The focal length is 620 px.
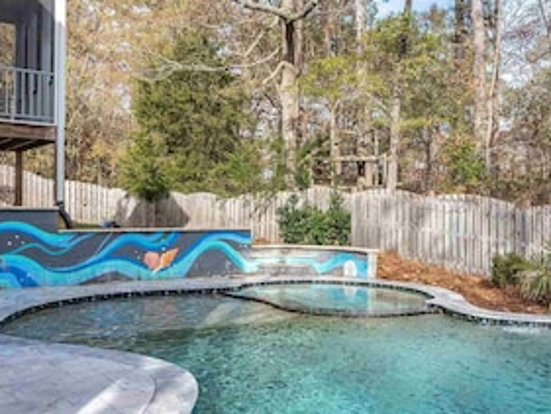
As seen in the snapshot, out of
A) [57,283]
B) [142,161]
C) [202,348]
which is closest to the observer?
[202,348]

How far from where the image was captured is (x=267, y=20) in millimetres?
17854

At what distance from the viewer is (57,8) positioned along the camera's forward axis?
10809 millimetres

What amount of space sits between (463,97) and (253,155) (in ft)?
23.4

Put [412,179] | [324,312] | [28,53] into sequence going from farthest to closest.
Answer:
[412,179] → [28,53] → [324,312]

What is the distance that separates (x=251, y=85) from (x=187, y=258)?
817cm

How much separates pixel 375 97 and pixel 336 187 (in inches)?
129

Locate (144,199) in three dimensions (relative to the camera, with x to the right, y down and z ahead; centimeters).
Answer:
(-339, -20, 1714)

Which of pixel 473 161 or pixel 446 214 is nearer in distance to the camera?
pixel 446 214

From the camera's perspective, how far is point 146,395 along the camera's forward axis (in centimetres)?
405

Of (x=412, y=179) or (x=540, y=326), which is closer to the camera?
(x=540, y=326)

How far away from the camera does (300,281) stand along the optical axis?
32.9ft

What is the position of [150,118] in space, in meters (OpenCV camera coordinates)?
(-3.16, -2.28, 16.77)

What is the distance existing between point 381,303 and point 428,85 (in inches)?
393

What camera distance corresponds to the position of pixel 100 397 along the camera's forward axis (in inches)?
159

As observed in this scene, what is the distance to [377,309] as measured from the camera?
25.4ft

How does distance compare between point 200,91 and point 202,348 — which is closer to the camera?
point 202,348

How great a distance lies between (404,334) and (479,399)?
6.75ft

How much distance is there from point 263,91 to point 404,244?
944 centimetres

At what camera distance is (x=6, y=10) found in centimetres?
1245

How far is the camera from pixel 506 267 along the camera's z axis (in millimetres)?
8568

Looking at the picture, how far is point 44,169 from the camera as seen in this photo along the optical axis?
73.4 feet

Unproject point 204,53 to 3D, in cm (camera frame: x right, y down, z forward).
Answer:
(-172, -390, 1629)
